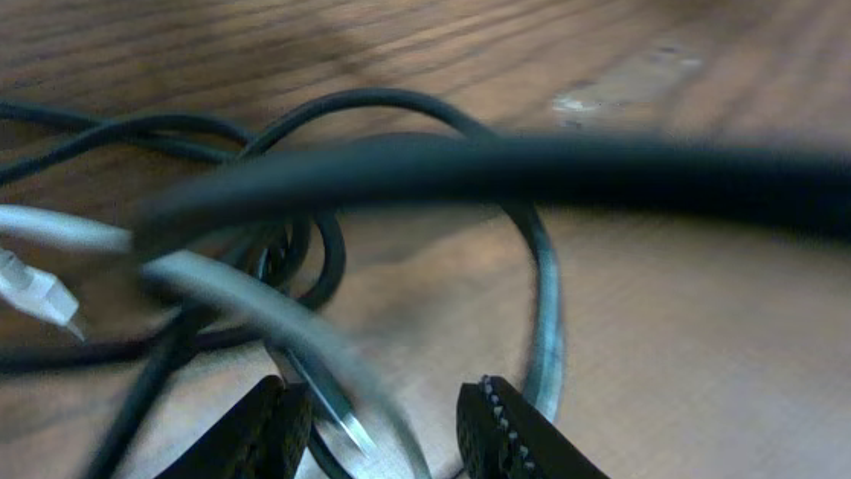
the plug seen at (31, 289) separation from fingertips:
9 centimetres.
